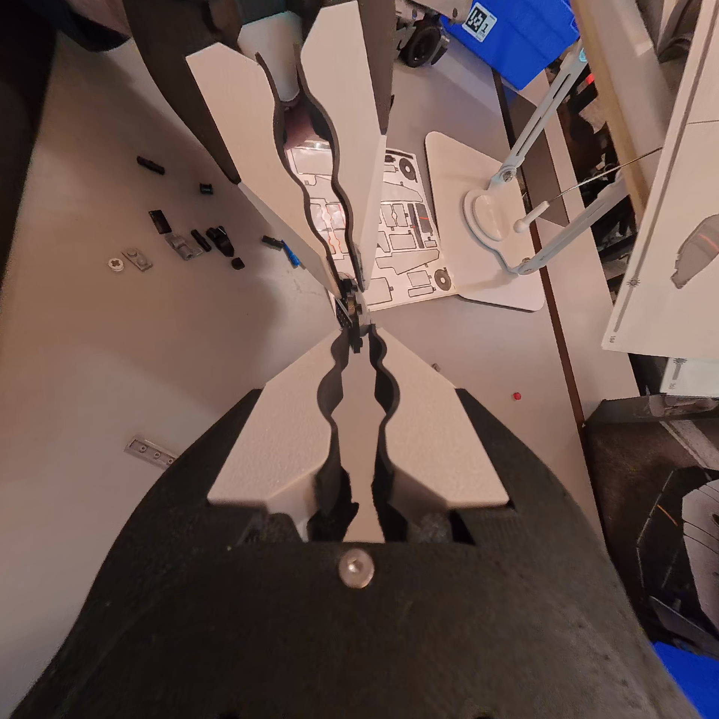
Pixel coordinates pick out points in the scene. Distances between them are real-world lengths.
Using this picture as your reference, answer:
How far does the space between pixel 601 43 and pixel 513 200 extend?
19.0cm

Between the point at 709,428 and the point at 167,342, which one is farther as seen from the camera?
the point at 709,428

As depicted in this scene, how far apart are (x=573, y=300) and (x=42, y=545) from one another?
57.1cm

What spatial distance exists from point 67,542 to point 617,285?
221.0 cm

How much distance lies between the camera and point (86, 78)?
21.1cm

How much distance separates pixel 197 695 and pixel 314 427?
0.05 meters

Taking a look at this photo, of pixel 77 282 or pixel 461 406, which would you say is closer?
pixel 461 406

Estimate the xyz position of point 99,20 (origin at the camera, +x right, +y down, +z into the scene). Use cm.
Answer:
(-13.9, -18.1, 16.1)

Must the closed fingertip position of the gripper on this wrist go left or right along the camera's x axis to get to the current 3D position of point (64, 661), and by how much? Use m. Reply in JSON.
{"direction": "left", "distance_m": 0.042}

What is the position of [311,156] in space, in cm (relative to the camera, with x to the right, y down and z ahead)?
(-4.5, -18.7, 27.9)

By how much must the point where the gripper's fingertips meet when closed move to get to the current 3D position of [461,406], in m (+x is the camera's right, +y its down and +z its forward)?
(0.029, 0.029, -0.064)

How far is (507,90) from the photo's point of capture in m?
0.51

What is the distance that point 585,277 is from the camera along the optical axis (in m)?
0.47

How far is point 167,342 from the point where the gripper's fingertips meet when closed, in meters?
0.13

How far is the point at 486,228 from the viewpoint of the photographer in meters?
0.36

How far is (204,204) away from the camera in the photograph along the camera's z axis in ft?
0.74

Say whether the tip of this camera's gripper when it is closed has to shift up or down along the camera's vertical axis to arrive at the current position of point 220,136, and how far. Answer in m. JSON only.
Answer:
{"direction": "up", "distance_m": 0.072}

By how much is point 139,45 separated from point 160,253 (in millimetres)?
121

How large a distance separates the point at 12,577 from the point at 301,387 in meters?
0.18

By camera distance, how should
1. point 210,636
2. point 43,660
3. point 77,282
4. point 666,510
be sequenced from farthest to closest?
point 666,510 > point 77,282 > point 43,660 > point 210,636

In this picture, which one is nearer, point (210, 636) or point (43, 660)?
point (210, 636)

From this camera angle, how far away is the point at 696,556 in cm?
27.3

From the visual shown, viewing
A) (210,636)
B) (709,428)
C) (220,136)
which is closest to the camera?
(210,636)

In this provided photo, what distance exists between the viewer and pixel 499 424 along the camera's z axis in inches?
3.24

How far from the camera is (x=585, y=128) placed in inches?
78.87

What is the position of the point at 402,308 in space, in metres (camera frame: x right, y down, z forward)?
(0.041, -0.048, 0.288)

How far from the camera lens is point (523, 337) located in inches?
14.15
